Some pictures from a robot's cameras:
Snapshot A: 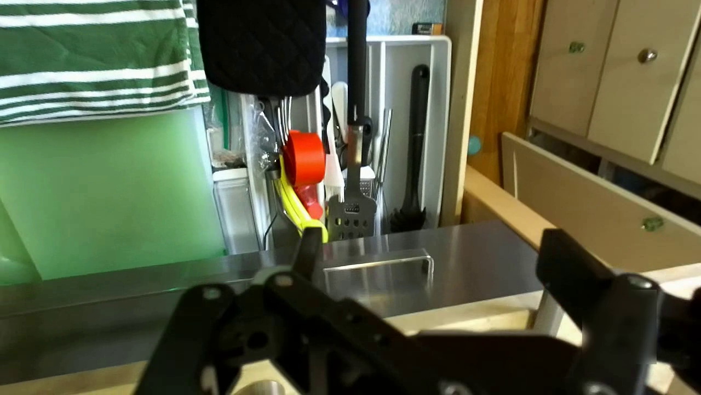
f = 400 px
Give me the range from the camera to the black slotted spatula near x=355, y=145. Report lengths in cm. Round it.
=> approximately 68cm
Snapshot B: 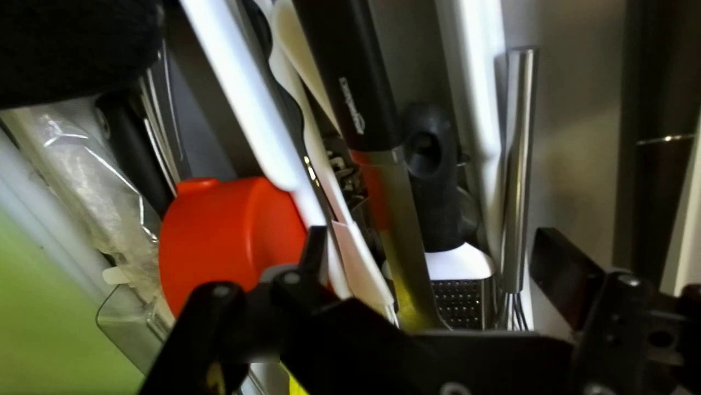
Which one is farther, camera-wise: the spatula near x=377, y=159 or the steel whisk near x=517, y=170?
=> the steel whisk
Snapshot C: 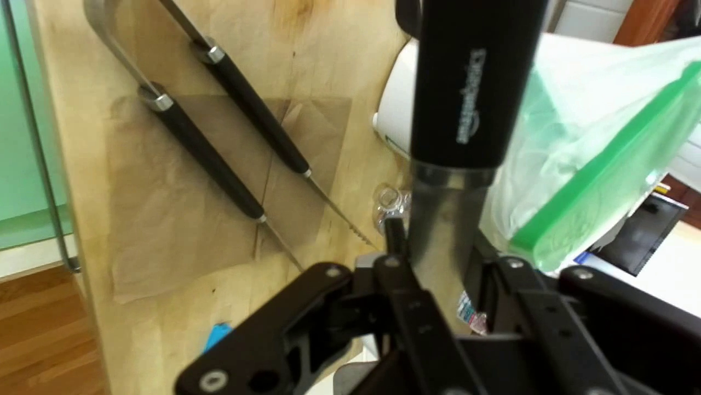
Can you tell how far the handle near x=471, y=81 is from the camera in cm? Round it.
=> approximately 11cm
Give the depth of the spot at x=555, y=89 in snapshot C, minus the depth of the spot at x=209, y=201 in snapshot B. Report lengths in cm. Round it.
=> 7cm
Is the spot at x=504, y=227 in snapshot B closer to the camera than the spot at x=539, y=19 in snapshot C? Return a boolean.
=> false
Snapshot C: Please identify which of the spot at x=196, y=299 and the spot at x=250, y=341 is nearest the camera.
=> the spot at x=250, y=341
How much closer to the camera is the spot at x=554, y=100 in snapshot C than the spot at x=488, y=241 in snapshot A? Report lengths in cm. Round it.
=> 29cm
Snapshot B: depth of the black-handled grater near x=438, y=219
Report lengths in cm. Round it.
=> approximately 21cm
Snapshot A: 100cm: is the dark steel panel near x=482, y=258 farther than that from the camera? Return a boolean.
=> false
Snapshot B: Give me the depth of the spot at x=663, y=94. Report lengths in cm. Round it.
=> approximately 17cm
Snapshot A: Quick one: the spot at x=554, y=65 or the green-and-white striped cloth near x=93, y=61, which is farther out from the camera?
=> the spot at x=554, y=65
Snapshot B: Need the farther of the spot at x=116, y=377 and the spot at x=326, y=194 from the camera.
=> the spot at x=116, y=377
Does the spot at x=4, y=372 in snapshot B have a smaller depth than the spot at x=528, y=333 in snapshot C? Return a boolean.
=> false
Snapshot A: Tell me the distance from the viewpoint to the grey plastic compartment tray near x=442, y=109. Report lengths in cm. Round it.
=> approximately 69cm
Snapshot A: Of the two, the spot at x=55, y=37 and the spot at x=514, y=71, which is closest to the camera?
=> the spot at x=55, y=37
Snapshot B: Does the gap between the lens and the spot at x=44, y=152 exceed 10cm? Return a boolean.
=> true
